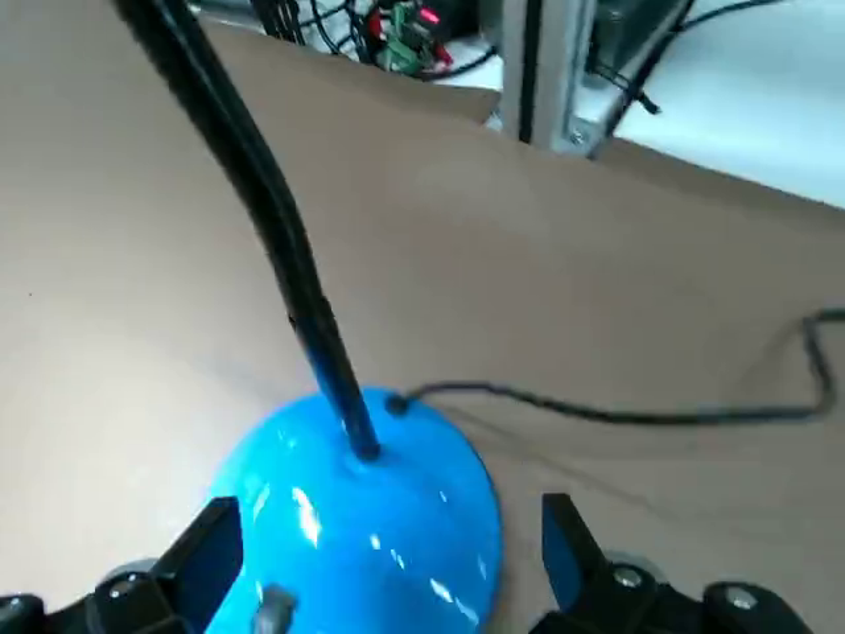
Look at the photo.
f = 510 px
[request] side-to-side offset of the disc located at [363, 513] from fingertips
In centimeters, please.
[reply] left: 1.8 centimeters
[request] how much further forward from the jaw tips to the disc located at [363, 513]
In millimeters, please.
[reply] ~61 millimeters
